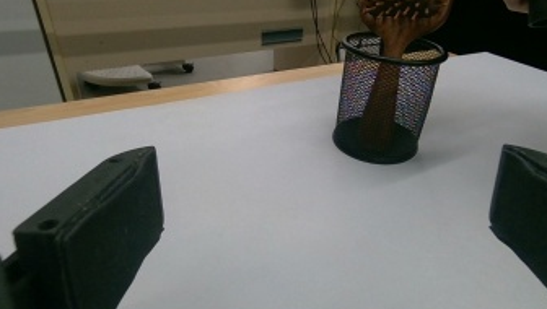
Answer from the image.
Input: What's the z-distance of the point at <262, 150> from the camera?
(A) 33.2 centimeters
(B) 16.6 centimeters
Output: A
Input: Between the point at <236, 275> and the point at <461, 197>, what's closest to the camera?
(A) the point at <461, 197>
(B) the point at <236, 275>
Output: B
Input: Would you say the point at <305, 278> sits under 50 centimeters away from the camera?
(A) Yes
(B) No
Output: A
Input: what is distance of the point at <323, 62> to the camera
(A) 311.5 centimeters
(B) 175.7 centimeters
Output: B
